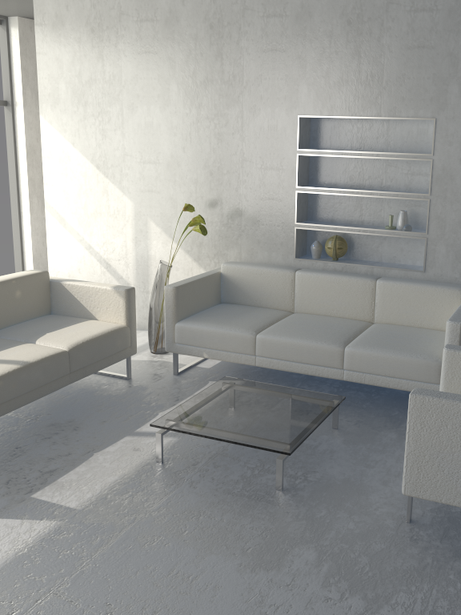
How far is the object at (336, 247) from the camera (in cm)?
499.2
